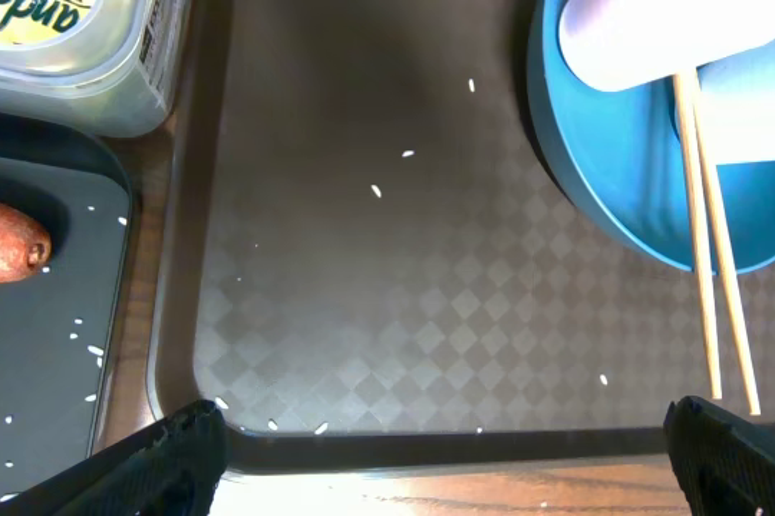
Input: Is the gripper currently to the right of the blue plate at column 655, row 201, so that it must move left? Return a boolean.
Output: false
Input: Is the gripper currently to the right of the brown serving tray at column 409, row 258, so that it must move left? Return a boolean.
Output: true
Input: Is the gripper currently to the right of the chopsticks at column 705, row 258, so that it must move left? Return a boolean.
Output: false
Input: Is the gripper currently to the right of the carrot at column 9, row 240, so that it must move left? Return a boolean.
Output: true
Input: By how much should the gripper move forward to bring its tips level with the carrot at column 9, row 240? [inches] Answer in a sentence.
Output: The axial distance from the jaws to the carrot at column 9, row 240 is 2.7 in.
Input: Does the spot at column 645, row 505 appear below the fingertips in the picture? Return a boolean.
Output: True.
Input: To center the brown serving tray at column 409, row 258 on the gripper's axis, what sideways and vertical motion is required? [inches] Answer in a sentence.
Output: The sideways and vertical offset from the gripper's axis to the brown serving tray at column 409, row 258 is 0.6 in to the left and 1.1 in down.
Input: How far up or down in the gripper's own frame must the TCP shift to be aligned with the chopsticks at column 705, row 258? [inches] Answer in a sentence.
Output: The gripper's vertical error to the chopsticks at column 705, row 258, expressed in its own frame, is 0.9 in down.
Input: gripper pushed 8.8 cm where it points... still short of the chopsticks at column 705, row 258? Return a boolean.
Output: true
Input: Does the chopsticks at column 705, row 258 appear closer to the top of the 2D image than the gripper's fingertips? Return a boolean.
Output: True.
